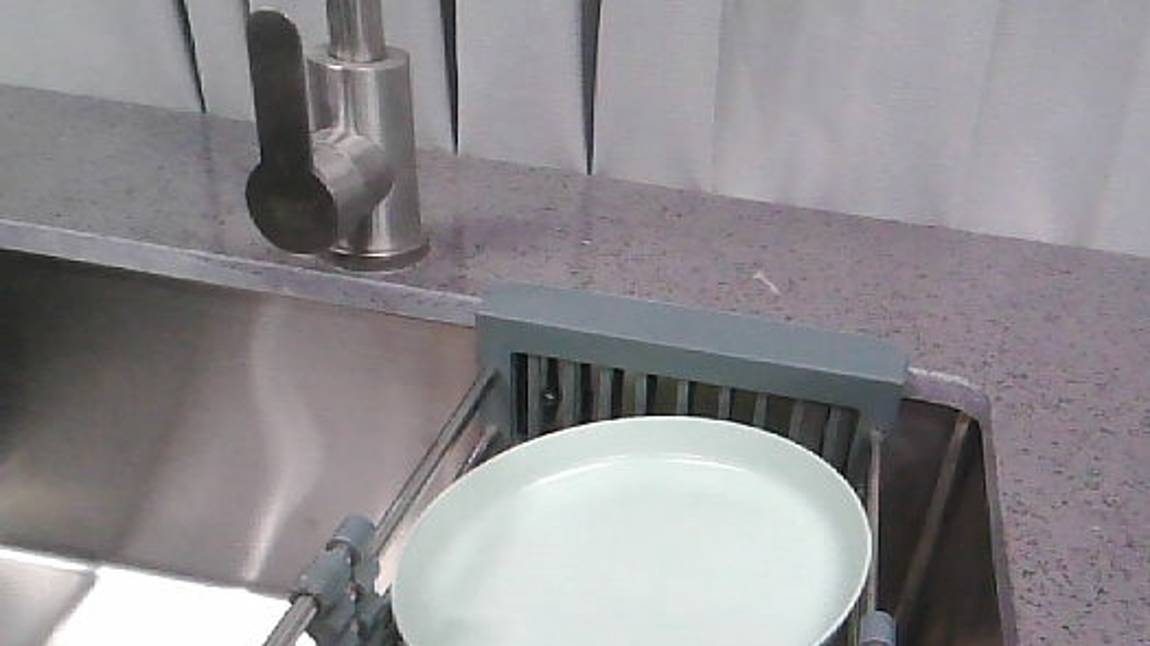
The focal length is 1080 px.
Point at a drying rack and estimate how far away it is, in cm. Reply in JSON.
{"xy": [572, 355], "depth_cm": 49.1}
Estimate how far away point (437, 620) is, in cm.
40.5
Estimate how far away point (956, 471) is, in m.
0.479
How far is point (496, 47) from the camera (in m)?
0.609
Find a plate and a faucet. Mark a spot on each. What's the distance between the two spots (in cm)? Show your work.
Plate: at (605, 550), depth ≈ 44.4 cm
Faucet: at (334, 185), depth ≈ 45.4 cm
Offset in the image plane ≈ 19.0 cm
Depth offset = 45.4 - 44.4 = 1.0 cm
Total distance = √(offset in the image plane² + depth offset²) = √(19.0² + 1.0²) = 19.0 cm
